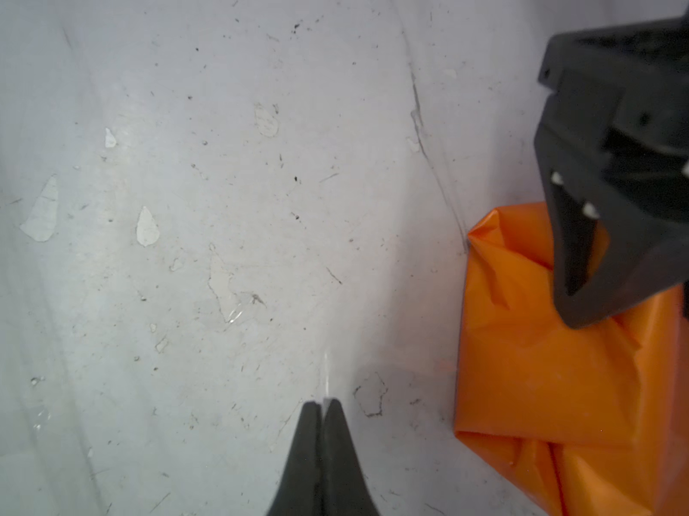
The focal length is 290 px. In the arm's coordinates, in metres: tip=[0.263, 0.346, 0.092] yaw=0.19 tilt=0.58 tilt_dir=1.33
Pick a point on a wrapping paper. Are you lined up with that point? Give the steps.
Wrapping paper: pixel (597, 413)
Where the gripper would land: (285, 353)
Error right in the image ≈ 0.110 m
Error up in the image ≈ -0.007 m
Image right, in the arm's axes = (cos(yaw), sin(yaw)) = (cos(0.19), sin(0.19)) = (0.982, 0.189)
Image up, in the arm's axes = (-sin(yaw), cos(yaw)) = (-0.189, 0.982)
Move = error right × image right + error up × image up = 0.110 × (0.982, 0.189) + (-0.007) × (-0.189, 0.982) = (0.109, 0.014) m
Target = tip + move = (0.263, 0.346) + (0.109, 0.014) = (0.372, 0.360) m
Distance to move = √(0.109² + 0.014²) = 0.110 m
Lined up (within 0.02 m)? 0.110 ≥ 0.02, so no
